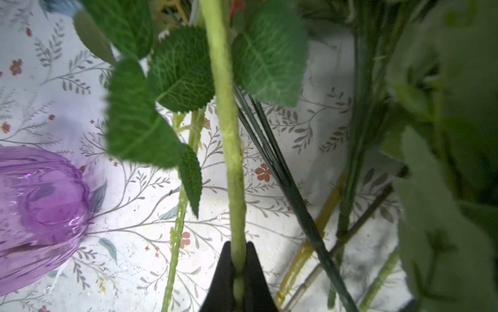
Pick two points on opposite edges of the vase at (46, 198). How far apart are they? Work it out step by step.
Actual size ≈ 10.5 cm
Edge pixels: (46, 150), (46, 273)
Size in the image = 273 - 150 = 123 px
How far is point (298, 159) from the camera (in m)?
0.140
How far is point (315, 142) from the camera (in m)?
0.138
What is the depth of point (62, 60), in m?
0.176
